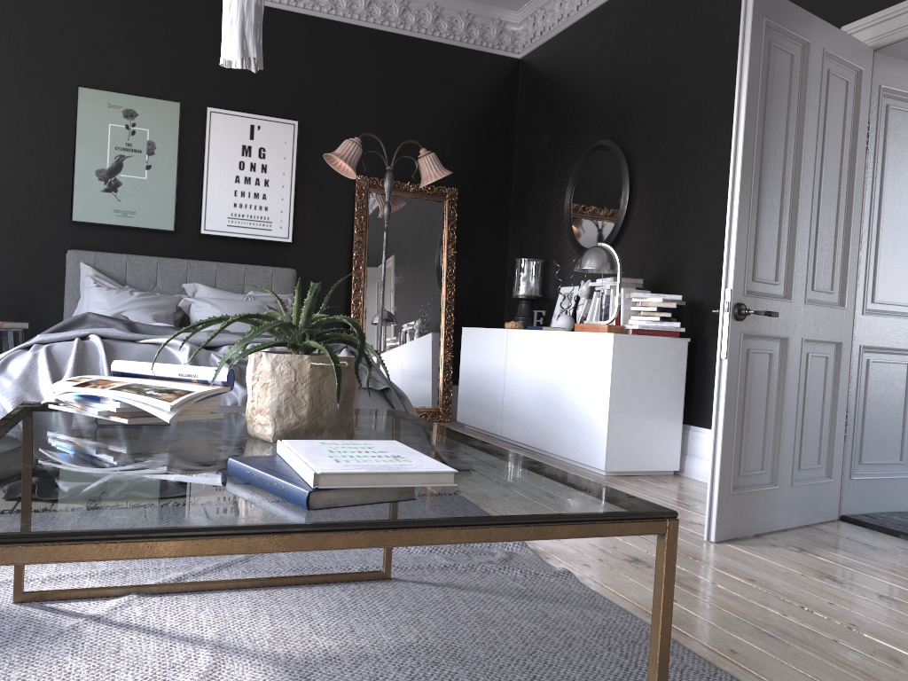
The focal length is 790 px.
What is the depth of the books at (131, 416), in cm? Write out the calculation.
Opposite edges: (48, 408), (237, 413)
Actual size ≈ 44.6 cm
Apparent size = √((237 − 48)² + (413 − 408)²) = 189 px
Distance = focal length × actual size / apparent size = 790 × 44.6 / 189 = 186.4 cm
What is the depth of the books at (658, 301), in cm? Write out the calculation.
Opposite edges: (631, 299), (685, 304)
Actual size ≈ 34.8 cm
Apparent size = √((685 − 631)² + (304 − 299)²) = 54 px
Distance = focal length × actual size / apparent size = 790 × 34.8 / 54 = 509.1 cm
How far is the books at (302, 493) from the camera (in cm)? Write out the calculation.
Opposite edges: (229, 458), (407, 500)
Actual size ≈ 29.4 cm
Apparent size = √((407 − 229)² + (500 − 458)²) = 183 px
Distance = focal length × actual size / apparent size = 790 × 29.4 / 183 = 126.9 cm
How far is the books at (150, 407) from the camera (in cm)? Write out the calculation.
Opposite edges: (51, 404), (218, 404)
Actual size ≈ 40.1 cm
Apparent size = 218 − 51 = 167 px
Distance = focal length × actual size / apparent size = 790 × 40.1 / 167 = 189.7 cm
